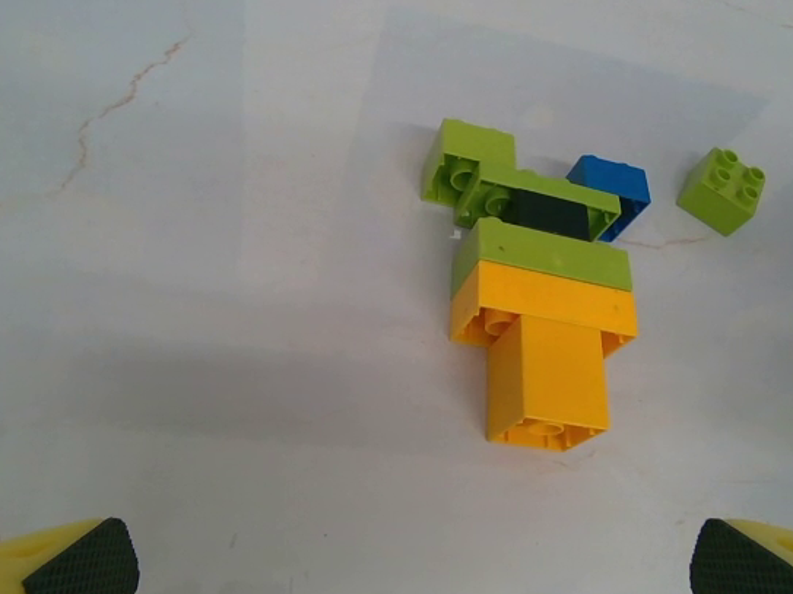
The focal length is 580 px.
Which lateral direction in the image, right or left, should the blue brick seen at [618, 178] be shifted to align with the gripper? left
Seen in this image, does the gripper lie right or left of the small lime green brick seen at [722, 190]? left
